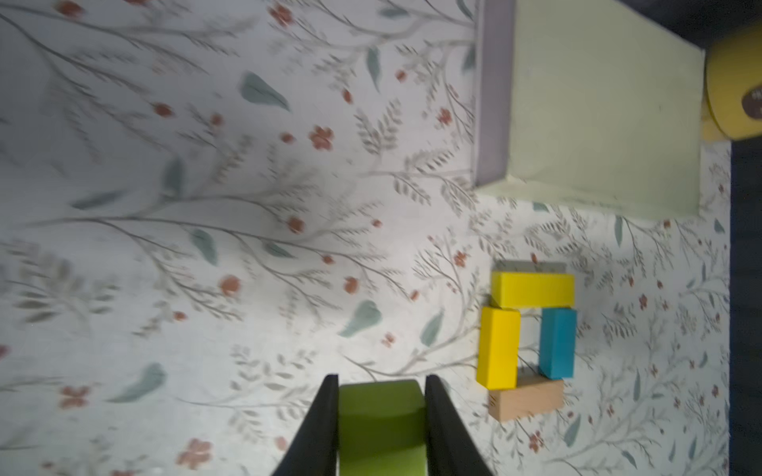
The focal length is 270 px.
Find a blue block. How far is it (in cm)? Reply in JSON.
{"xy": [559, 319], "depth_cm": 24.5}
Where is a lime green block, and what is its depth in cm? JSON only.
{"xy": [382, 409], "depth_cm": 8.4}
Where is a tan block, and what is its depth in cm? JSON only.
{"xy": [535, 397], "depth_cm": 23.2}
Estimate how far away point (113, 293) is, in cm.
14.7
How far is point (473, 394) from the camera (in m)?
0.227
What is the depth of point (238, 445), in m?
0.165
